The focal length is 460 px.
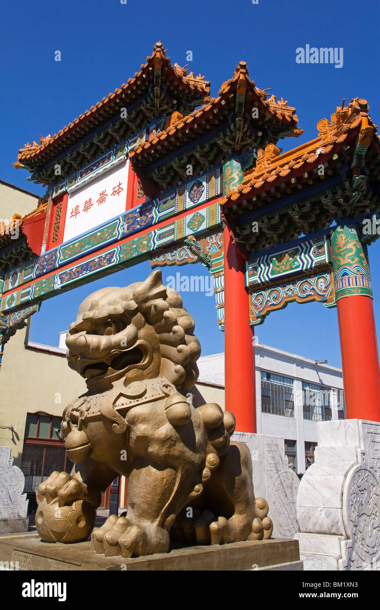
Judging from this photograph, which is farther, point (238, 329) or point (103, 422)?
point (238, 329)

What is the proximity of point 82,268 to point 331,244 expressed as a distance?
5.13 metres

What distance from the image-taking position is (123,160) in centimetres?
914

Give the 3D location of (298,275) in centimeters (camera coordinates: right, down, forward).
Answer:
(136, -37, 580)

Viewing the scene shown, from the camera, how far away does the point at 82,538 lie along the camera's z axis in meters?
2.82

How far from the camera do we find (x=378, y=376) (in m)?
4.82

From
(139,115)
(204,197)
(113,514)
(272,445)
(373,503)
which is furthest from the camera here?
(139,115)

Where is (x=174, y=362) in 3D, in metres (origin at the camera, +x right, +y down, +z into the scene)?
(-0.09, 0.35, 2.84)

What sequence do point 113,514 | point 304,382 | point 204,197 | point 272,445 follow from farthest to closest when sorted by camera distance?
point 304,382
point 204,197
point 272,445
point 113,514

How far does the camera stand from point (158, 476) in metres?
2.49

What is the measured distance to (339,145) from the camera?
4.98 meters

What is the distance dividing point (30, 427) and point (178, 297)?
1183cm

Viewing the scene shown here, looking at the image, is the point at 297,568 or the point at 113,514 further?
the point at 297,568

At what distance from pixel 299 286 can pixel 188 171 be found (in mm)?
2862

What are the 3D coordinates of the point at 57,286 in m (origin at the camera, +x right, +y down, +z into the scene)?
(-2.73, -0.38, 9.54)

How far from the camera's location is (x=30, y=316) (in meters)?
10.5

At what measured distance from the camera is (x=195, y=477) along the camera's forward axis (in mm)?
2662

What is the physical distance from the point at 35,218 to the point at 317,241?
7340 millimetres

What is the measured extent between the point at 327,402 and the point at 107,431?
72.2ft

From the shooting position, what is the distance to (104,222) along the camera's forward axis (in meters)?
8.77

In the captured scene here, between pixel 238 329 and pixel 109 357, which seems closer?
pixel 109 357

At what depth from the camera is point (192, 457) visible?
8.47ft
